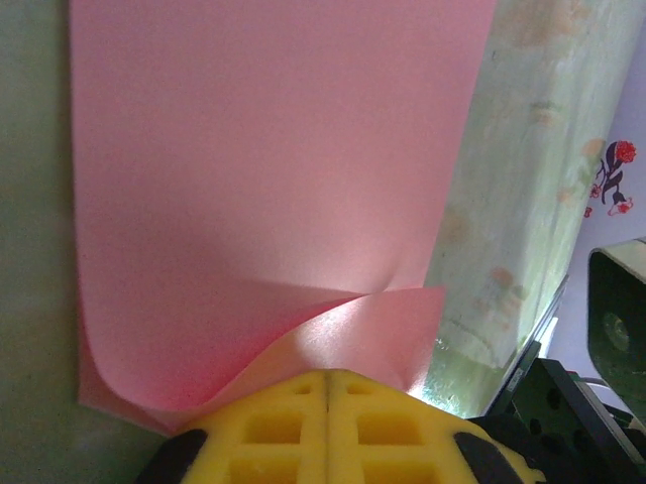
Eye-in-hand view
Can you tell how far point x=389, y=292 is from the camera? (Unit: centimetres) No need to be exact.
From where the picture was taken, point x=389, y=292 is about 11 centimetres away.
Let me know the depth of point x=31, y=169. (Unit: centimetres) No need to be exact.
The z-distance from the camera to point x=31, y=169 is 4 centimetres.
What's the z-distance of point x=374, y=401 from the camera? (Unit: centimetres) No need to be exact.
The z-distance from the camera to point x=374, y=401 is 7 centimetres.
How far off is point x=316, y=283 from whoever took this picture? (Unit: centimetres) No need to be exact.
Point x=316, y=283 appears at a camera distance of 8 centimetres.
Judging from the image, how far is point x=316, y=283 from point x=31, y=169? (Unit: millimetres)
The estimated distance from point x=31, y=169 to point x=316, y=283 is 55 millimetres.
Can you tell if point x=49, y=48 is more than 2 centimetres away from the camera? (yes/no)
yes
